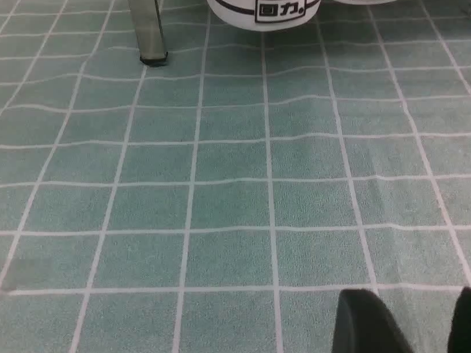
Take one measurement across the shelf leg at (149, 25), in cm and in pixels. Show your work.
Physical span ≈ 2.2 cm
Edge pixels: (134, 28), (161, 23)
Apparent span = sqrt((161 - 134)^2 + (28 - 23)^2) = 27 px
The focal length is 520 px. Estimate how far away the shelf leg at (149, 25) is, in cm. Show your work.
Distance = focal length * physical span / apparent span = 520 * 2.2 / 27 = 42.4 cm
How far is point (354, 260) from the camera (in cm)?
26.7
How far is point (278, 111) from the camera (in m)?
0.361
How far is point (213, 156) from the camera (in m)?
0.333
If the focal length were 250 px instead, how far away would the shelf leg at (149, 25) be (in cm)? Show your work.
Distance = focal length * physical span / apparent span = 250 * 2.2 / 27 = 20.4 cm
